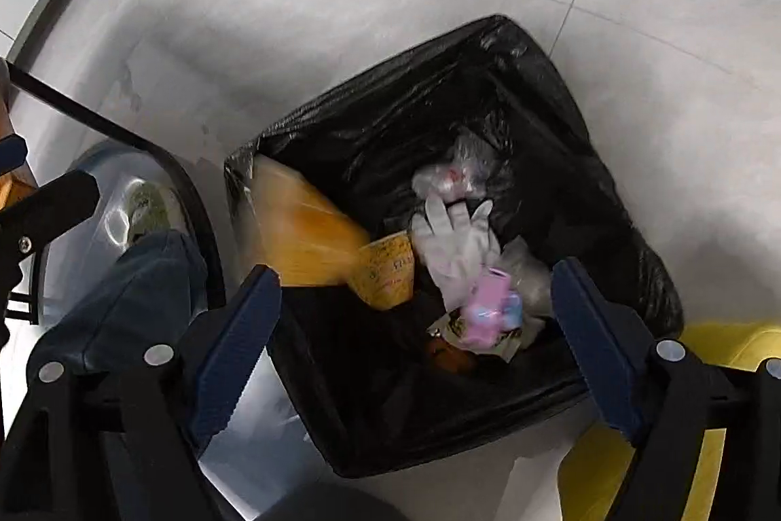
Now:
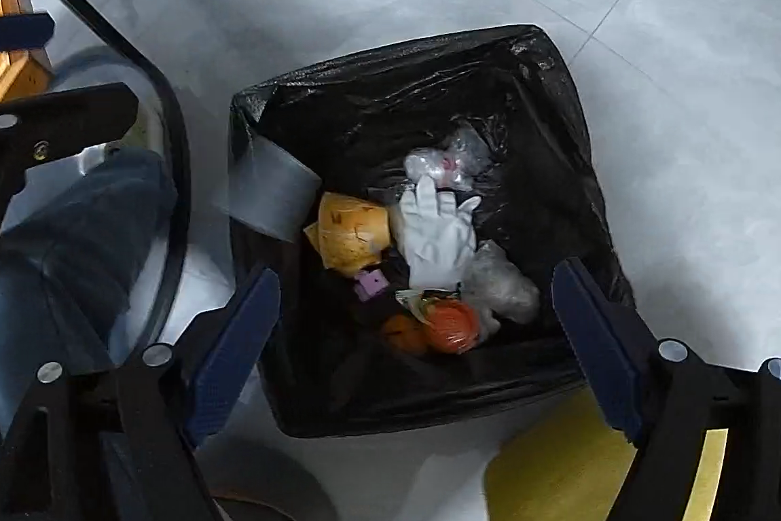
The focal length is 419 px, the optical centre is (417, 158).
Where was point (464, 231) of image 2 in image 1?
[484, 239]
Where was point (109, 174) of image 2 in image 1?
[135, 261]
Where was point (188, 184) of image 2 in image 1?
[217, 251]
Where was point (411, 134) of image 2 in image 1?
[413, 153]
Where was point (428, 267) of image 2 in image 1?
[457, 284]
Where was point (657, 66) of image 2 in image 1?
[647, 16]
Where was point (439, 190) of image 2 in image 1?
[450, 204]
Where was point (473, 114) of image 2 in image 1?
[469, 117]
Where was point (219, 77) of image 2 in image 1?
[223, 142]
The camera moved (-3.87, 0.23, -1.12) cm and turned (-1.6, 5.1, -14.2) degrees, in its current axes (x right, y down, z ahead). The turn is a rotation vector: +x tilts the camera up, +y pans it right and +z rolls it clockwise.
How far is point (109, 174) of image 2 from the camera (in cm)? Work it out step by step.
In image 1: (135, 261)
Lens distortion: too large to triangulate
Depth ≈ 42.4 cm
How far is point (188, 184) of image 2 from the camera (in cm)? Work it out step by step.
In image 1: (217, 251)
Lens distortion: too large to triangulate
Depth ≈ 59.4 cm
